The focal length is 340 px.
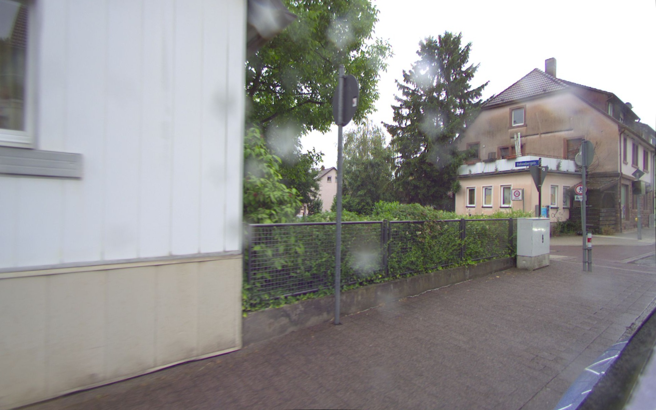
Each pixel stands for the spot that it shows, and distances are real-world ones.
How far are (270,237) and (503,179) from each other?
2172 cm

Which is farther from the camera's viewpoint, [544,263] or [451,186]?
[451,186]

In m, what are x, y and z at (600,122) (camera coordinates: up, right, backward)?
(4.96, 18.24, -22.33)

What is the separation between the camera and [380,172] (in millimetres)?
41788

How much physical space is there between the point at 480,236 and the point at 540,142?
2266cm

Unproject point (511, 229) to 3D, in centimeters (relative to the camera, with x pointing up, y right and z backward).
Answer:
(-64, 438, -789)

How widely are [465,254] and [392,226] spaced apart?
2.24 metres

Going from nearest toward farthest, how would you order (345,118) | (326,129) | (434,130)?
(345,118) → (326,129) → (434,130)

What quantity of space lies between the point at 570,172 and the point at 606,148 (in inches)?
123

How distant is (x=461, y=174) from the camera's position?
25.6m

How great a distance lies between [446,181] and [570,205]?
8.22m

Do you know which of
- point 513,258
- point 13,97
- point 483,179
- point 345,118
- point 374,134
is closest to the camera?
point 13,97

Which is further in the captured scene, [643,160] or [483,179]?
[643,160]

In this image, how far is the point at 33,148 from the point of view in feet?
7.98

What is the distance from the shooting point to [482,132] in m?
28.5

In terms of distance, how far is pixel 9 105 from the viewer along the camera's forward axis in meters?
2.65

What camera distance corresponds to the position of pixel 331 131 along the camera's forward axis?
15.9 metres

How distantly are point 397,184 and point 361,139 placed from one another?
18.6 metres

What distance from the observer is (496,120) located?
1088 inches

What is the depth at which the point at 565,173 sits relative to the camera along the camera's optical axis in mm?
21651

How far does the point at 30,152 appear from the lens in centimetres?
235

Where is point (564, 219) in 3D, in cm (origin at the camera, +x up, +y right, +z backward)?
(-111, 1531, -2154)

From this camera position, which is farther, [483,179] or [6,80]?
[483,179]
